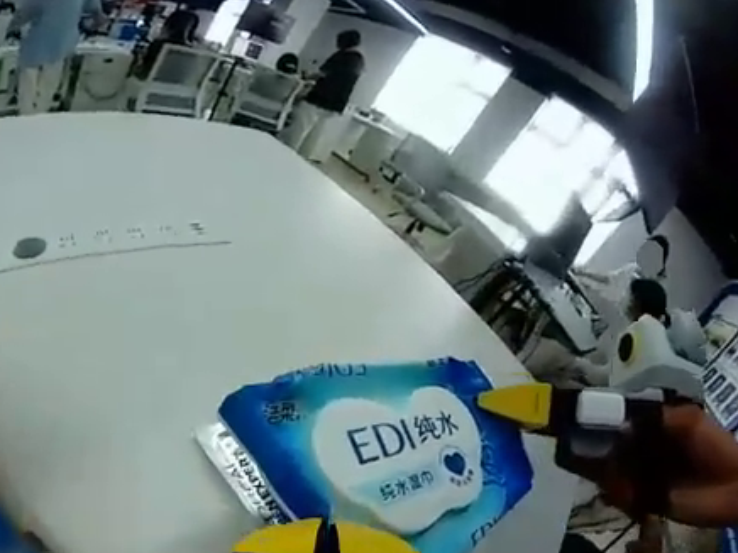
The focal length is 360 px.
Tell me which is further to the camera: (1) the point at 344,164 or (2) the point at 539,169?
(1) the point at 344,164

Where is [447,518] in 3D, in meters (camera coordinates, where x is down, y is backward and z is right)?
(0.113, -0.139, 0.042)

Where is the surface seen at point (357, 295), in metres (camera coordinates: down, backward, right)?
(0.026, -0.494, -0.015)

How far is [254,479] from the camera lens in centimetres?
20.6

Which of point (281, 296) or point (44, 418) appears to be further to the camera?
point (281, 296)

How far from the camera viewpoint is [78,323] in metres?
0.221

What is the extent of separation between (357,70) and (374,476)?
11.229 feet

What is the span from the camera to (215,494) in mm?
184

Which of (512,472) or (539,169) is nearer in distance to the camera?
(512,472)

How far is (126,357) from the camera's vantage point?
226 millimetres

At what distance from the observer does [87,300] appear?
0.243m

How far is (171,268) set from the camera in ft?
1.101

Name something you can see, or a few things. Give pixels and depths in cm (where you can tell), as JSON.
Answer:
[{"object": "blue wipes pack", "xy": [381, 454], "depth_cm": 14.4}, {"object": "round button", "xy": [29, 249]}, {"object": "white table", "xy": [110, 322], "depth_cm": 24.2}, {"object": "silver packet", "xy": [232, 465], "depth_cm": 20.7}]

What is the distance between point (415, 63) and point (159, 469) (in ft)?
17.243

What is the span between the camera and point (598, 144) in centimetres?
342.7

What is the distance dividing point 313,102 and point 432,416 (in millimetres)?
3263

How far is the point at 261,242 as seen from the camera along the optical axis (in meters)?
0.470

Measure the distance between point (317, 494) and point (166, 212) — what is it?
1.389ft
